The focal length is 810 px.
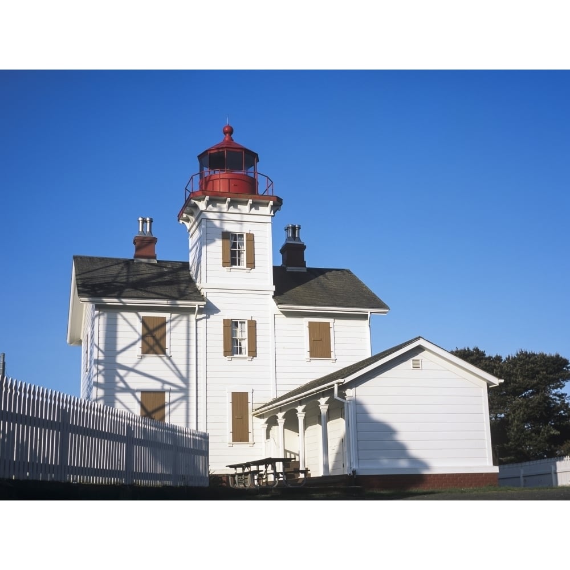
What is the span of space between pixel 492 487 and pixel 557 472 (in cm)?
655

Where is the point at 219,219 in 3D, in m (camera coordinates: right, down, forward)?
(-2.20, -2.20, 26.94)

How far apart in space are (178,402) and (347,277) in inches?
321

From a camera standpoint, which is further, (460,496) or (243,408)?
(243,408)

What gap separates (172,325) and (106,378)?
2.65 metres

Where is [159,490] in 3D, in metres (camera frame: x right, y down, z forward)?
(-2.45, 4.02, 15.77)

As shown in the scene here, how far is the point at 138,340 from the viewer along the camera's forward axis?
24.7 m

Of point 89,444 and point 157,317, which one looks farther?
point 157,317

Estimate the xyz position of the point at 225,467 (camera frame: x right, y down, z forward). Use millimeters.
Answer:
(-1820, 5564, 24641)

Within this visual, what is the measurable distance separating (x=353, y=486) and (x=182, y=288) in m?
10.3

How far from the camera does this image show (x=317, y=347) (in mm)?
26422

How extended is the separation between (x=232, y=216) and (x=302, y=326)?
438cm

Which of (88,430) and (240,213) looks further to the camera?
(240,213)

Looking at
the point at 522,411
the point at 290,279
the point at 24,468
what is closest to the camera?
the point at 24,468

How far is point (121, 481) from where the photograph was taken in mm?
14945

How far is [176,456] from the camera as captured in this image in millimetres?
18484

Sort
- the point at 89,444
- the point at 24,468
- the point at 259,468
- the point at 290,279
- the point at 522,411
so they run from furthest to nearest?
the point at 522,411
the point at 290,279
the point at 259,468
the point at 89,444
the point at 24,468

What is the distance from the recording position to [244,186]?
2784 cm

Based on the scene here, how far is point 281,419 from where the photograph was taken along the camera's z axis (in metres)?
23.6

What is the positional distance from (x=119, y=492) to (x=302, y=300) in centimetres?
1347

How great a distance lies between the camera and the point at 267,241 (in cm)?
2719

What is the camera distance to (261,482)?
73.8 feet

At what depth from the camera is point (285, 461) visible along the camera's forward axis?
68.8ft
